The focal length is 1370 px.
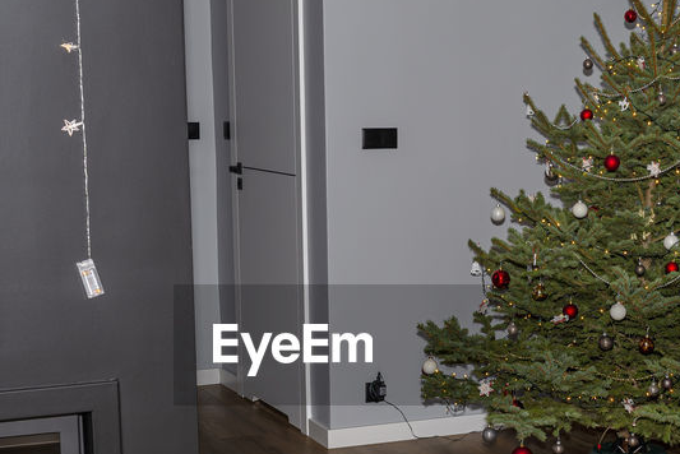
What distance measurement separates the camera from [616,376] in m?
4.63

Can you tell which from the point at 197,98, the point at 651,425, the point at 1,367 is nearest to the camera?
the point at 1,367

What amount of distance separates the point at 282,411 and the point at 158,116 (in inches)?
138

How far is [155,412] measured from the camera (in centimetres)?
271

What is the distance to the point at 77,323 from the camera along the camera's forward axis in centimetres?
264

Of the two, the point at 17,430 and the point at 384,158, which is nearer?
the point at 17,430

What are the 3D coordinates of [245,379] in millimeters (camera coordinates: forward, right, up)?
(6486, -447, -724)

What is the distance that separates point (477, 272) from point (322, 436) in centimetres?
93

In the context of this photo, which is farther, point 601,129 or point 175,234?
point 601,129

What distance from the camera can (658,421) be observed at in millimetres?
4527

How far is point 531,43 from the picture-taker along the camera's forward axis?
18.8 feet

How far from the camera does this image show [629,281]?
4.46m

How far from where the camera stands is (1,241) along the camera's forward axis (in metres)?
2.59

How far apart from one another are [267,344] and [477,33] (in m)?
1.68

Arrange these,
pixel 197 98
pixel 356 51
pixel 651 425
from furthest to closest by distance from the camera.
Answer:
pixel 197 98, pixel 356 51, pixel 651 425

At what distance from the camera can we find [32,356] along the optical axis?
2.62 metres

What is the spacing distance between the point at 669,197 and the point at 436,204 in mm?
1264

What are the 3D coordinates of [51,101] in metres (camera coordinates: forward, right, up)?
(2.62, -0.54, 0.23)

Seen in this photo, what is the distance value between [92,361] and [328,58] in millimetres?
2968

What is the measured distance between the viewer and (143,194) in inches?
106

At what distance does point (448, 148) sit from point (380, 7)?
24.9 inches

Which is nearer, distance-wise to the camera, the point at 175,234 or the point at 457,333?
the point at 175,234

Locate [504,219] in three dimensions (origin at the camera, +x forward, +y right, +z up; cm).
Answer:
(510, 62, 3)
